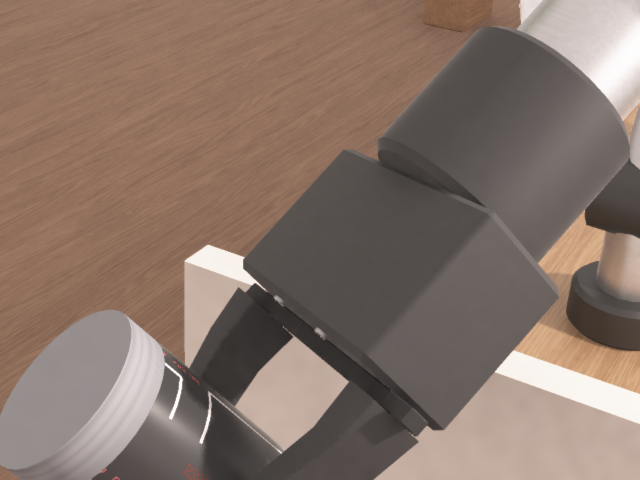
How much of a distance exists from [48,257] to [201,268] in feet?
6.054

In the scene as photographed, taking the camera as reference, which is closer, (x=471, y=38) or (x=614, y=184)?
(x=471, y=38)

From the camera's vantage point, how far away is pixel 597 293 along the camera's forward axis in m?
0.851

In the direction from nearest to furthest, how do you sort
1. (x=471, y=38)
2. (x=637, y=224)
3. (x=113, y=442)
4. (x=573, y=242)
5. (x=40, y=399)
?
(x=113, y=442) < (x=40, y=399) < (x=471, y=38) < (x=637, y=224) < (x=573, y=242)

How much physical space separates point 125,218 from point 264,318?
210.5cm

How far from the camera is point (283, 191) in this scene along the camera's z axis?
264.4cm

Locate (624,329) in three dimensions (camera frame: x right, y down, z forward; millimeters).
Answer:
(228, 67, 835)

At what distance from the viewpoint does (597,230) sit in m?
1.018

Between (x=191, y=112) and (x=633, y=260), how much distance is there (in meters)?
2.311

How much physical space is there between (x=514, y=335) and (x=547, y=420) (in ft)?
0.423

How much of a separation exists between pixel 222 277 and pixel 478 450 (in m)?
0.145

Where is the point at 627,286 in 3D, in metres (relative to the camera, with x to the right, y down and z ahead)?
(0.231, 0.035, 0.838)

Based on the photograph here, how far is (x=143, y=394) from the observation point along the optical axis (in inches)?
13.21

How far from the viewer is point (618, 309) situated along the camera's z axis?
2.733 feet

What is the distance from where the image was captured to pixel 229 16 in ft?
12.421

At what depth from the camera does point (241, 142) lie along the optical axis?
2.879m

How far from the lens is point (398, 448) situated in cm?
34.5

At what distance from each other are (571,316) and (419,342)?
552mm

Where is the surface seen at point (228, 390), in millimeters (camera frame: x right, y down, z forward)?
(-34, 56, 417)

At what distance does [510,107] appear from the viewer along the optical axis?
365 millimetres

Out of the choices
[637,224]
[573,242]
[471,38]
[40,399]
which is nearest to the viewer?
[40,399]
